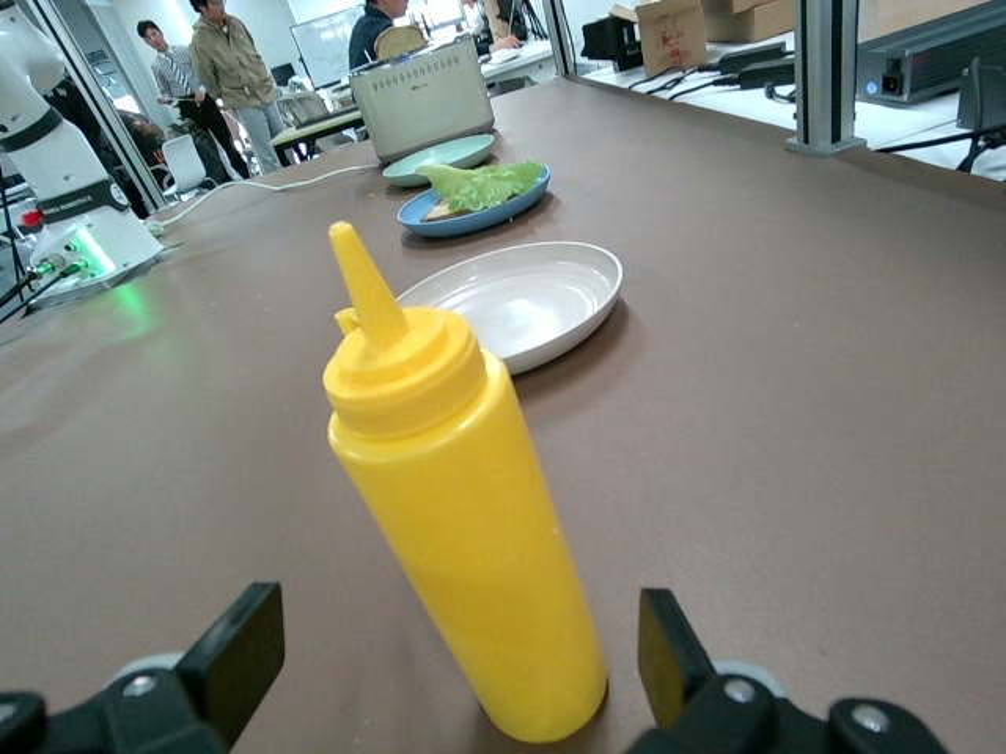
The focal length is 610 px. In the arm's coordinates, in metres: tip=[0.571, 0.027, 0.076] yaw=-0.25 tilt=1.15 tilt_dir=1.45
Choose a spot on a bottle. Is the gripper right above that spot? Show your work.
Bottle: pixel (458, 520)
Spot straight below the gripper: (467, 600)
Gap right in the image ≈ 0.008 m
Gap up in the image ≈ -0.001 m
Image right, in the arm's axes = (cos(yaw), sin(yaw)) = (cos(-0.25), sin(-0.25)) = (0.969, -0.247)
Image up, in the arm's axes = (-sin(yaw), cos(yaw)) = (0.247, 0.969)
Move = gap right × image right + gap up × image up = 0.008 × (0.969, -0.247) + (-0.001) × (0.247, 0.969) = (0.008, -0.003) m
New position = tip + move = (0.571, 0.027) + (0.008, -0.003) = (0.579, 0.024) m
Distance to move = √(0.008² + (-0.003)²) = 0.009 m
Lined up (within 0.02 m)? 0.009 < 0.02, so yes
